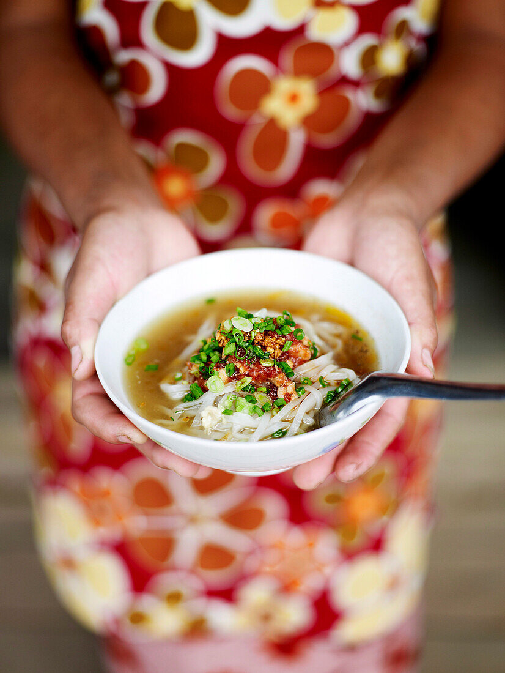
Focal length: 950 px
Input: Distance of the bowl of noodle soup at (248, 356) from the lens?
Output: Its depth is about 46.2 centimeters.
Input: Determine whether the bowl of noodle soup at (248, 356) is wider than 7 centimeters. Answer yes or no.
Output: Yes
